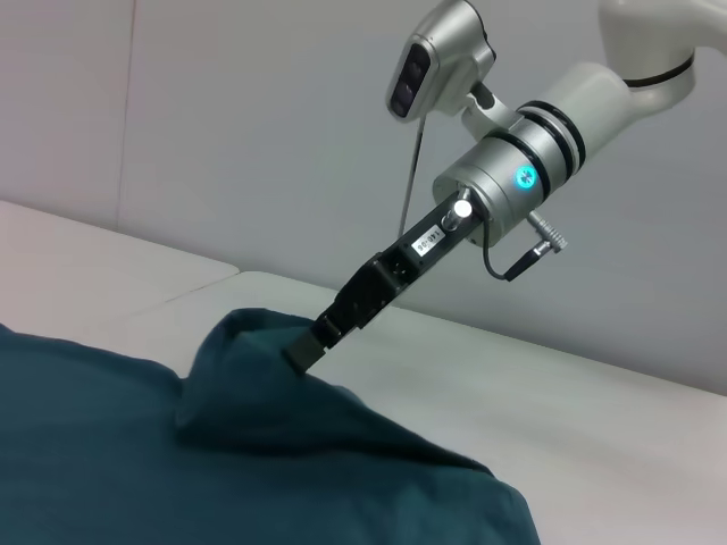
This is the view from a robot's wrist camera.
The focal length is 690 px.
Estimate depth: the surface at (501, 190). 443 mm.
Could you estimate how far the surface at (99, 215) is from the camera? 937 mm.
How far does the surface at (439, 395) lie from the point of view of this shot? 596 mm.
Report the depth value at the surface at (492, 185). 442 mm.
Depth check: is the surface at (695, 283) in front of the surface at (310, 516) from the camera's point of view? No.
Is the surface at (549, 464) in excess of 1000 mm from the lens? No.
